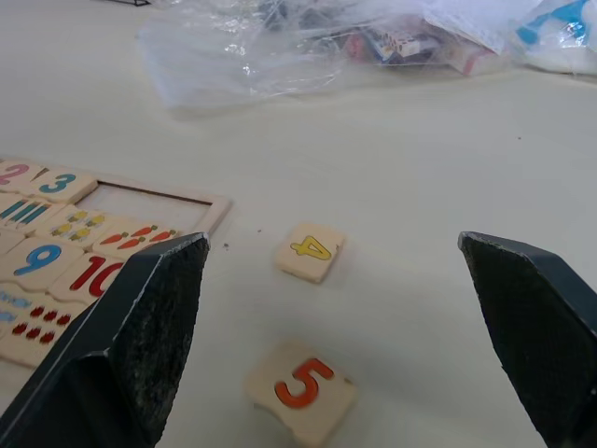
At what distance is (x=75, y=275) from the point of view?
0.17 metres

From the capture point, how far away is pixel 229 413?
0.410 ft

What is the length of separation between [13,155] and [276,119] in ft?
0.64

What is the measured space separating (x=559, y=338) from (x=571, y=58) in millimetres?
469

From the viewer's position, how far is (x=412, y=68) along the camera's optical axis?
38.3 cm

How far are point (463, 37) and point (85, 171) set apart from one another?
0.39 metres

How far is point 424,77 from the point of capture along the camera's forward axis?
39.2 cm

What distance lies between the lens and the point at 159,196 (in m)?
0.22

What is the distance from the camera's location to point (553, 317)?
6.6 cm

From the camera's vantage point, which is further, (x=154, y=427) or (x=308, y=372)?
(x=308, y=372)

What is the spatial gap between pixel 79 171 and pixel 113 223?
6.7 centimetres

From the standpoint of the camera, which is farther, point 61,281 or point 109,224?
point 109,224

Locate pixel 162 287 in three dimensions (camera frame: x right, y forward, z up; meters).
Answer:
(-0.027, 0.072, -0.013)

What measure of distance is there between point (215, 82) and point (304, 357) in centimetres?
26.1

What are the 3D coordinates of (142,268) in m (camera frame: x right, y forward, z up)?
(-0.031, 0.071, -0.009)

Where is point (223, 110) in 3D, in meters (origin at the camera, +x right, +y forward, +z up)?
(-0.066, 0.317, 0.099)

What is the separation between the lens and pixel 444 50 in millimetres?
390

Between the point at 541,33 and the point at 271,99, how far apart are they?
33.4cm

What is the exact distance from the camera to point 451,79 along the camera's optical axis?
39.3 cm

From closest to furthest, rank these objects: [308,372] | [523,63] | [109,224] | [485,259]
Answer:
[485,259] < [308,372] < [109,224] < [523,63]

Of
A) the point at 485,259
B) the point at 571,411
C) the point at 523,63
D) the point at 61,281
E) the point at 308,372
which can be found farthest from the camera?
the point at 523,63

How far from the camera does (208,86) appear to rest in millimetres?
313
